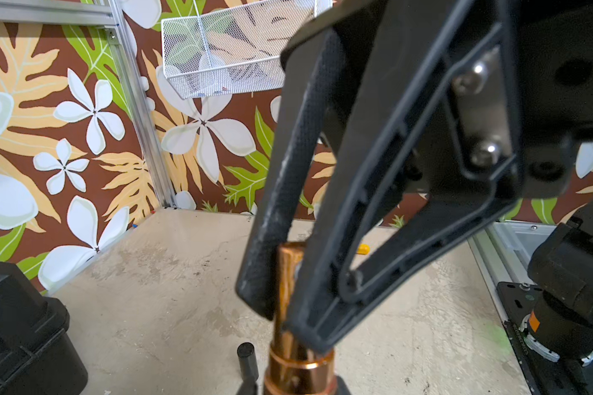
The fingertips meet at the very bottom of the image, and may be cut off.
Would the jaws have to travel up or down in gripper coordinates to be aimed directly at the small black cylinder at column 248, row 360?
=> down
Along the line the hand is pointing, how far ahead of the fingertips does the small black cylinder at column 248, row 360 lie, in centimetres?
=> 16.0
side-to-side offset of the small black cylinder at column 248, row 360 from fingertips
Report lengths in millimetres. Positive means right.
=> -53
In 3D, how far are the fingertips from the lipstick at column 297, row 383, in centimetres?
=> 3.3
